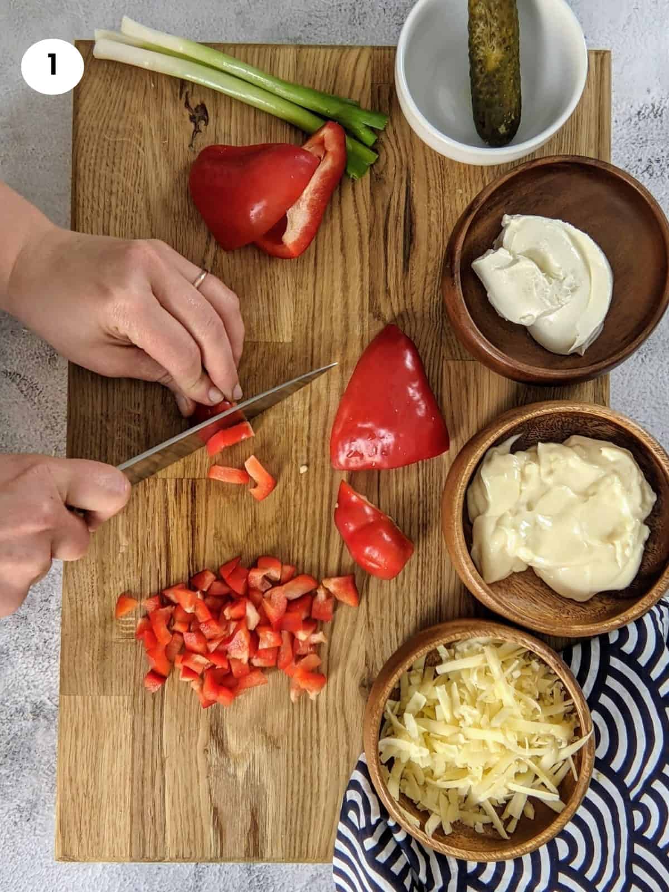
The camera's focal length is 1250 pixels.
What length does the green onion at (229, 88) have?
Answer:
about 18.8 cm
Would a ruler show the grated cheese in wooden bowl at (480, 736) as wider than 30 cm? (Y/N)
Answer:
N
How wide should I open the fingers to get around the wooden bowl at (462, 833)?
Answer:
about 14.4 cm
